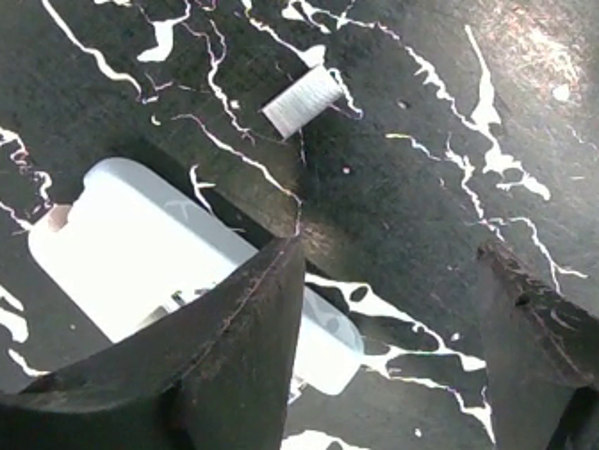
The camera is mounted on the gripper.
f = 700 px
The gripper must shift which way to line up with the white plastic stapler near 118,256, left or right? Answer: left
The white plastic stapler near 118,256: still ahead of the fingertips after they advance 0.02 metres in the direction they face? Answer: yes
